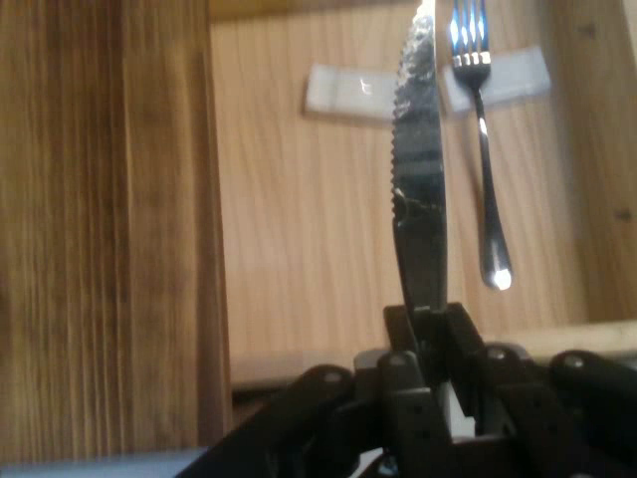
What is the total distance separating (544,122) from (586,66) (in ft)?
0.164

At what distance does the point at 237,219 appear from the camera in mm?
469

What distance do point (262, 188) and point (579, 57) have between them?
0.262 metres

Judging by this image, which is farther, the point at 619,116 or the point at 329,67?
the point at 329,67

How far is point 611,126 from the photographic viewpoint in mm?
438

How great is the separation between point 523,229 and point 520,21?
16.9 cm

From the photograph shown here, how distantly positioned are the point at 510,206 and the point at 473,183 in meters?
0.032

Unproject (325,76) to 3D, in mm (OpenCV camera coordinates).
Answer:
(5, -130, 485)

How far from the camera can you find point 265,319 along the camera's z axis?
45.2cm

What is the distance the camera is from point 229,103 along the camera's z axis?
48.9 cm

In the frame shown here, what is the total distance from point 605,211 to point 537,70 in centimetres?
12.1

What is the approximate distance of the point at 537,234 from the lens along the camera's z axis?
1.475 feet

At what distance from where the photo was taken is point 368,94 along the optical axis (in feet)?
1.569

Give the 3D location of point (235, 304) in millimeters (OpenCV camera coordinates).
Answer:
(-63, 50, 455)

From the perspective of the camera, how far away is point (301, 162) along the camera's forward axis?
474 mm

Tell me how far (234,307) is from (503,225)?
211mm

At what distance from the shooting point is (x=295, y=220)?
0.465m

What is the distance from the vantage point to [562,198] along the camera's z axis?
1.487ft

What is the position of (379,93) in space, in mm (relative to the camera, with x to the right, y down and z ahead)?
(48, -115, 477)

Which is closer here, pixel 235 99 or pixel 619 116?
pixel 619 116
